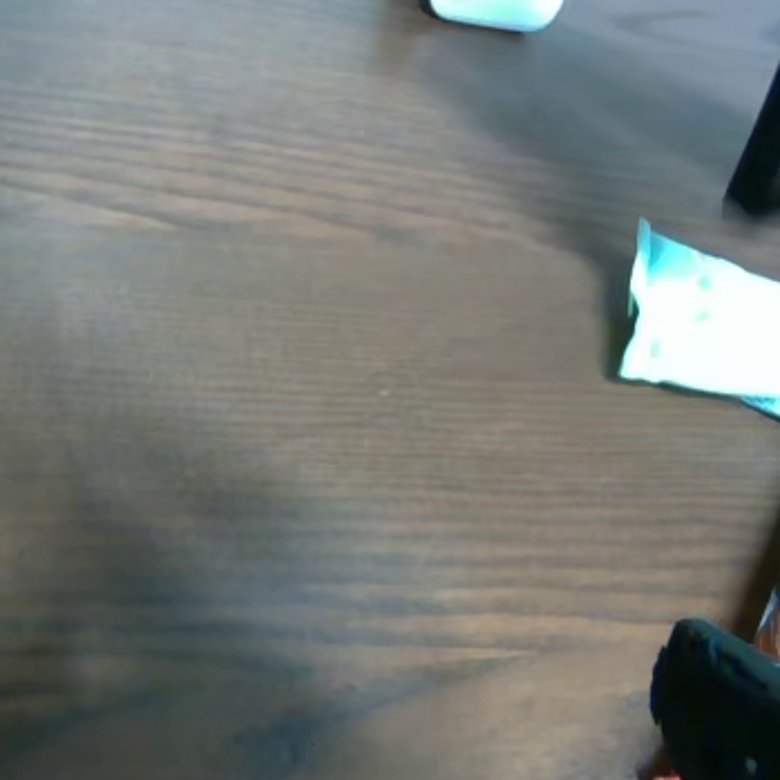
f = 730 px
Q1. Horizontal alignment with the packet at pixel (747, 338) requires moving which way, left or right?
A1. Right

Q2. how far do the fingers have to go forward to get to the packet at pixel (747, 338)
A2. 21.5cm

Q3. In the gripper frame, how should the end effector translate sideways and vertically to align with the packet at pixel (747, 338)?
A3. Right: 19.0cm, down: 3.7cm

